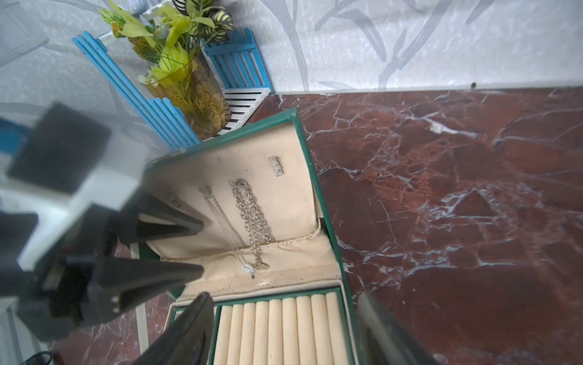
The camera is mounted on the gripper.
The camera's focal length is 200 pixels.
* **the box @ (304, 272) side relative to gripper (left/right):** Right
* **end effector to the box axial:** 93 mm
